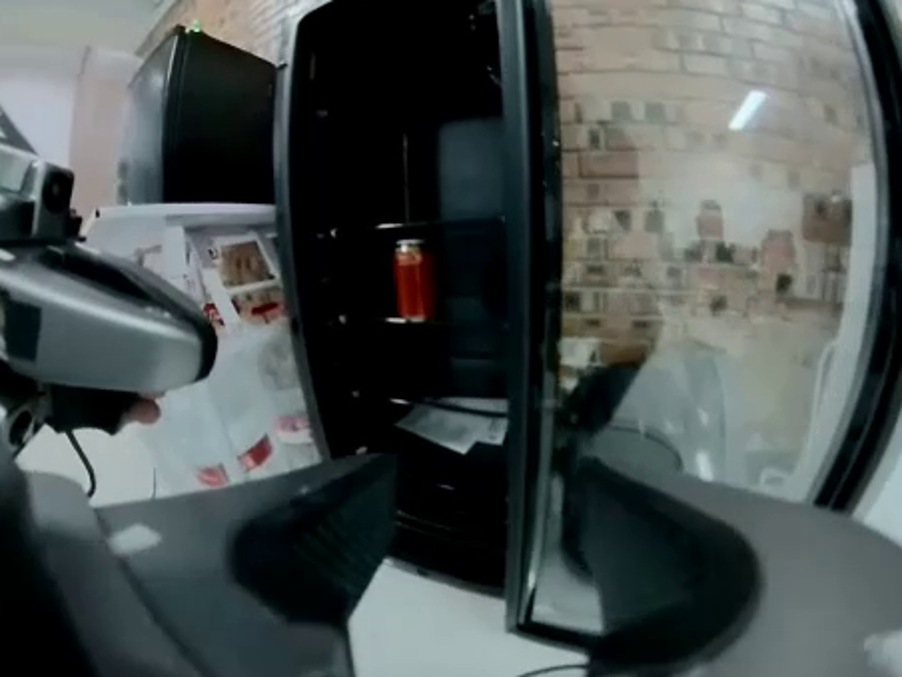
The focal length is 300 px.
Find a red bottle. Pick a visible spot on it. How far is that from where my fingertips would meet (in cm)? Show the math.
Where the fingertips would meet: at (465, 461), depth: about 10.7 cm
Red bottle: at (412, 282), depth: about 42.4 cm
Forward = object depth - fingertip depth = 42.4 - 10.7 = 31.7 cm
Right of the fingertips: about -9.7 cm
Down from the fingertips: about -10.6 cm
Total distance = sqrt(forward^2 + right^2 + down^2) = sqrt(31.7^2 + (-9.7)^2 + (-10.6)^2) = 34.8 cm
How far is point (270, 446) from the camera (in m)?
0.62
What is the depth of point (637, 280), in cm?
62.8
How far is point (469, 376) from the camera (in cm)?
70.9
